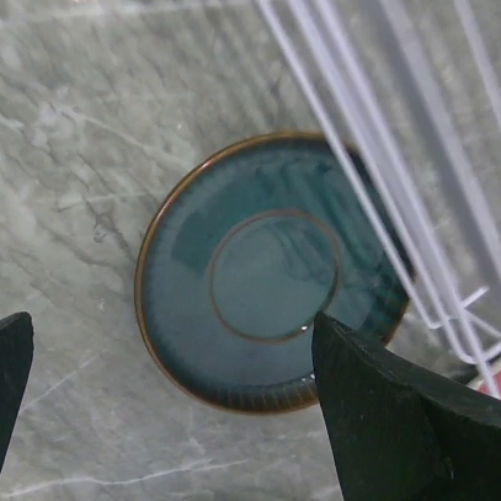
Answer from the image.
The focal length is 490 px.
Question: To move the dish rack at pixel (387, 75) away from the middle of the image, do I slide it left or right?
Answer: right

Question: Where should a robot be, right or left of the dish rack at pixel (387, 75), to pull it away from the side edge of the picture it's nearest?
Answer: left

